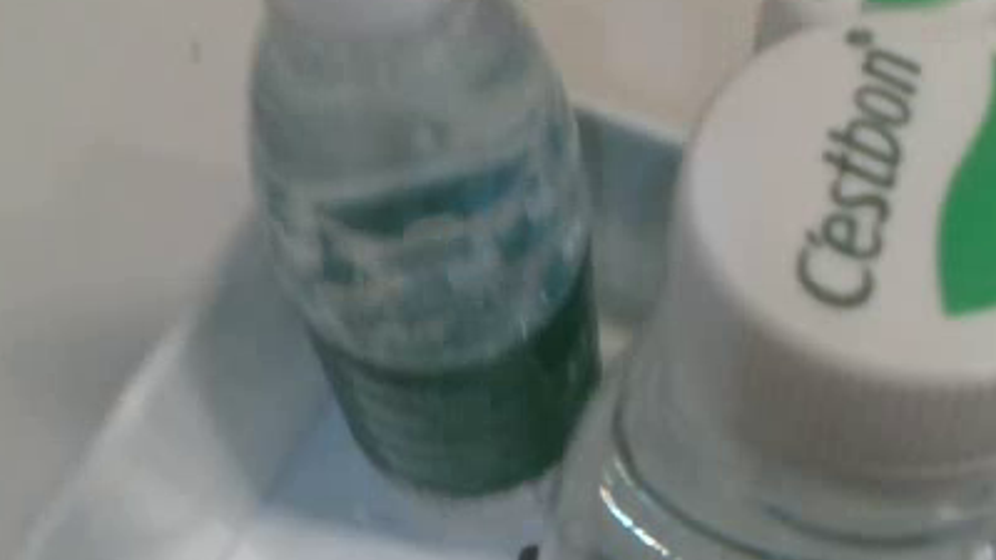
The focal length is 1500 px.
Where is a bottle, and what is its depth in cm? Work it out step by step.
Location: (414, 130)
Opposite edges: (255, 171), (571, 114)
Apparent span = √((571 - 255)² + (171 - 114)²) = 321 px
Actual span ≈ 5.8 cm
Depth = focal length · actual span / apparent span = 1500 · 5.8 / 321 = 27.1 cm
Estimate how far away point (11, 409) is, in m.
0.408
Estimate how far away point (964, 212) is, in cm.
11.9
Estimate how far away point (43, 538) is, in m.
0.299
